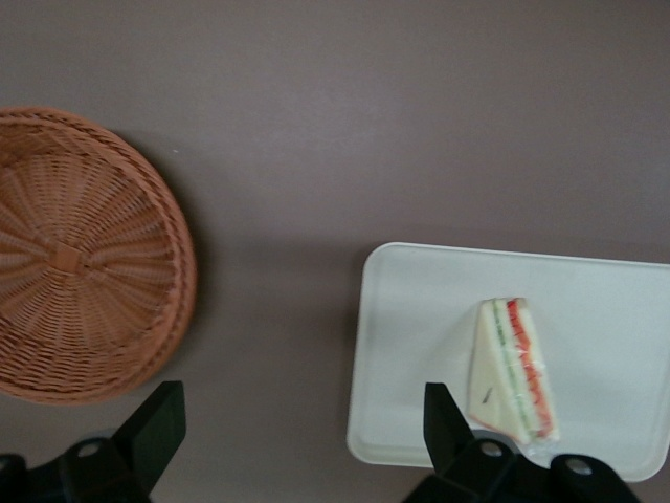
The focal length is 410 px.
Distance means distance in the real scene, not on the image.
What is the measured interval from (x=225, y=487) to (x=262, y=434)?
0.288 ft

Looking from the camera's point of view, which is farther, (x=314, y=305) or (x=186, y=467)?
(x=186, y=467)

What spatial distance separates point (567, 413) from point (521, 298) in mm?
157

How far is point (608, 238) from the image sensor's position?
43.6cm

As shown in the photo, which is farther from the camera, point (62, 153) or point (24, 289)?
point (24, 289)

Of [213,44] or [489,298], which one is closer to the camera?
[213,44]

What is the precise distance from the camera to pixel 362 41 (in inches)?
15.74

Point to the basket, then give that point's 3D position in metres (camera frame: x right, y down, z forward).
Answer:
[79, 253], at (-0.269, -0.004, 0.419)

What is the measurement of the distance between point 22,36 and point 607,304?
670mm

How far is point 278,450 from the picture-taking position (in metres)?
0.486

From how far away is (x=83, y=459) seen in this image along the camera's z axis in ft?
0.325

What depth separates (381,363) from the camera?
0.463 meters

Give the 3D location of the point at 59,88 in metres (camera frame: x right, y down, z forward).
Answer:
(-0.282, -0.171, 0.409)

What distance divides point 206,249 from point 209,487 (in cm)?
29.7

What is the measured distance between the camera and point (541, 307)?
45.0 cm

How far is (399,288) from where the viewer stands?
0.447 metres

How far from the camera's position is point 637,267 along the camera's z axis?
0.441 metres

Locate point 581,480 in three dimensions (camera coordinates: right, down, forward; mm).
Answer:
(54, 50, 90)
